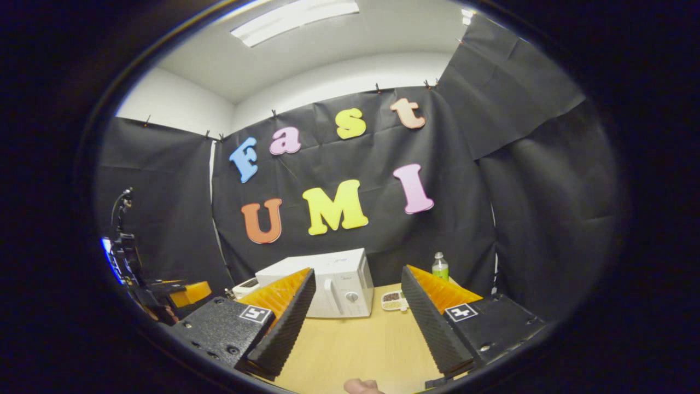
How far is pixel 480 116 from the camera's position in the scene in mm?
644

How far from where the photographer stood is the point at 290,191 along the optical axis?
1048 mm

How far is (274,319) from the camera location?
6.9cm

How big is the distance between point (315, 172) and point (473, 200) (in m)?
0.964

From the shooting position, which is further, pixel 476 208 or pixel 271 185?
pixel 271 185

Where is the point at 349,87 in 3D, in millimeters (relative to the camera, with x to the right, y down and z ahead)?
(-17, -1130, 1236)

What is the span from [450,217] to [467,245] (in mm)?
229

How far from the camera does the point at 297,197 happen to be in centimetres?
103.7

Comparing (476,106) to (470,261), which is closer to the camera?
(476,106)

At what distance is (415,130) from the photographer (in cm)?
95.9

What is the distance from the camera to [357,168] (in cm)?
100.6

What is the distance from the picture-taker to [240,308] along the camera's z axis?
6.5 centimetres

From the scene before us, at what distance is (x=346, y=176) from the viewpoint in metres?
1.010

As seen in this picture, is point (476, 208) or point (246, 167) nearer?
point (476, 208)

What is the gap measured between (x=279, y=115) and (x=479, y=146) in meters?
1.376

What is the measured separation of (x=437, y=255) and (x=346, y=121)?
3.293 ft

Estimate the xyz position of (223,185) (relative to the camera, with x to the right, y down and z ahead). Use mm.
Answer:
(-961, -135, 1068)

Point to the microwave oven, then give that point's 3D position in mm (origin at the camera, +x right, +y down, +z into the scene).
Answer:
[333, 282], at (-59, 317, 539)

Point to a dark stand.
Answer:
(128, 258)
